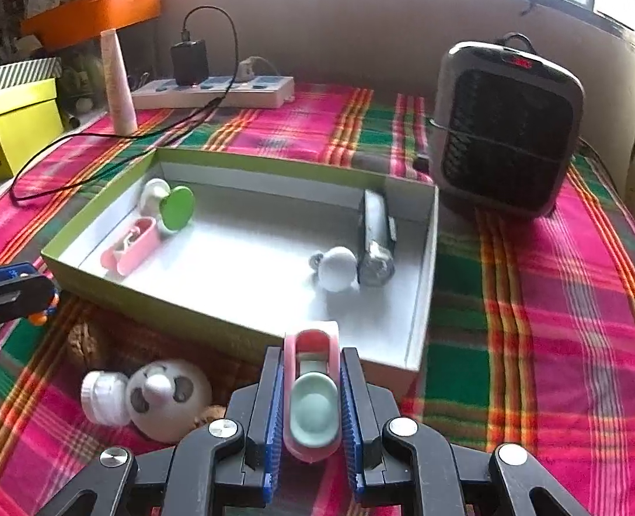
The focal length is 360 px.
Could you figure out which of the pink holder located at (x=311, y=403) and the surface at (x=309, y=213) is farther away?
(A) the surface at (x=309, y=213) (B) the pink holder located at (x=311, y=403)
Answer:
(A)
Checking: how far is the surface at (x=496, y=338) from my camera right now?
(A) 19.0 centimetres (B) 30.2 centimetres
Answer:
(A)
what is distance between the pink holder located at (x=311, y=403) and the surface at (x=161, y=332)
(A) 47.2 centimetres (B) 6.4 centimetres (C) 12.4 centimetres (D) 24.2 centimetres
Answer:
(C)
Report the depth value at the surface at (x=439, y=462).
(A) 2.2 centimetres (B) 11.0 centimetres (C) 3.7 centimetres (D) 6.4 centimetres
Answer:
(D)
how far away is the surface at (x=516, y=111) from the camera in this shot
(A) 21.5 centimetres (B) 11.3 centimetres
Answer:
(A)
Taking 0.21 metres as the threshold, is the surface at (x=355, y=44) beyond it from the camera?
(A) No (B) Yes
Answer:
(B)
